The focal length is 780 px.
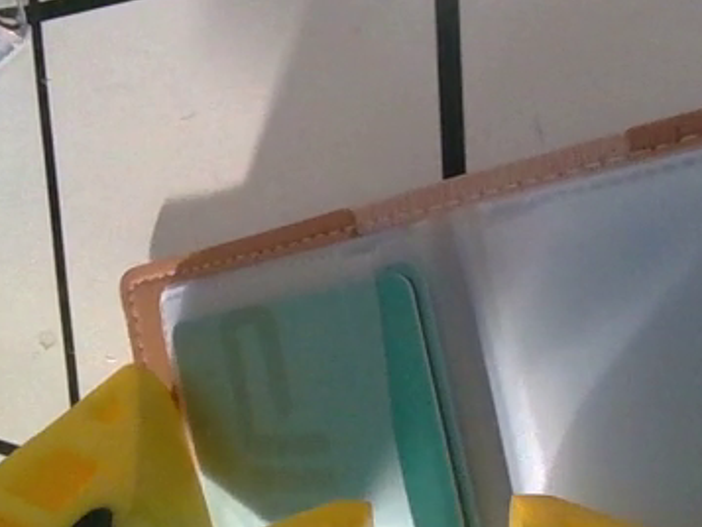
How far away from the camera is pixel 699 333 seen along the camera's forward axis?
0.085 metres

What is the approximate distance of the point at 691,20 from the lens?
8.6cm

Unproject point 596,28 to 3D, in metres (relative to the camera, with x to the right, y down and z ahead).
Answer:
(0.030, -0.029, 0.093)

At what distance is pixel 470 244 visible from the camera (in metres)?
0.105

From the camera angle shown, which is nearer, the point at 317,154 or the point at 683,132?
the point at 683,132

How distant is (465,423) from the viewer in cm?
10.7

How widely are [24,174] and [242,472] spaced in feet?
0.287

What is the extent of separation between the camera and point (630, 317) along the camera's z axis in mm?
90

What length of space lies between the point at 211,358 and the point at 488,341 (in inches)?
2.15

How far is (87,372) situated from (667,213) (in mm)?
130

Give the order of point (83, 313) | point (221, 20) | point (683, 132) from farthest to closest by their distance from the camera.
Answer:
1. point (83, 313)
2. point (221, 20)
3. point (683, 132)

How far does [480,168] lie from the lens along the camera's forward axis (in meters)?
0.106

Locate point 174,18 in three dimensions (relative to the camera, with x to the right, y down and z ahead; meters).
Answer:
(-0.031, -0.043, 0.140)

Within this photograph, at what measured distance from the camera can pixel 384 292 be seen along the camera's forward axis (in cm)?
11.3

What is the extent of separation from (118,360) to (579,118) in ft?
0.361

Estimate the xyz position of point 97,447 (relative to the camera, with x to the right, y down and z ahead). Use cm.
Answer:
(-3.7, 2.7, 12.0)

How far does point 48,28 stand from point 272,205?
0.230 ft

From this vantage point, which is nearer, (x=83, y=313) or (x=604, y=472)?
(x=604, y=472)

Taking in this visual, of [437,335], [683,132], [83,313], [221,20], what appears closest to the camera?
[683,132]

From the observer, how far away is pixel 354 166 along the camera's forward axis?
0.120 m

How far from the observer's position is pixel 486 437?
0.345 ft

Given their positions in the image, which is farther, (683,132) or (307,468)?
(307,468)

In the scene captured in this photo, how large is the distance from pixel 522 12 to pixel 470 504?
67 millimetres
